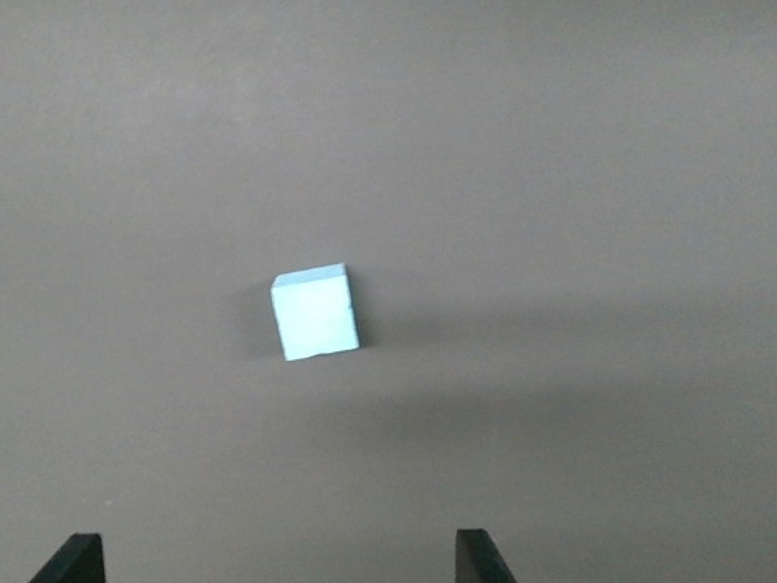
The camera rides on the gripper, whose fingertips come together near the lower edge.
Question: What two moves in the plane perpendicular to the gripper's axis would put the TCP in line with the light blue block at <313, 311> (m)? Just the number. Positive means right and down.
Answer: 0.004, -0.059

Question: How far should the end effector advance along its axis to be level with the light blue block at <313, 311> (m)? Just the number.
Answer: 0.321

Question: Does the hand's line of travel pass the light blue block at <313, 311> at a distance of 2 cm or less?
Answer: Nope

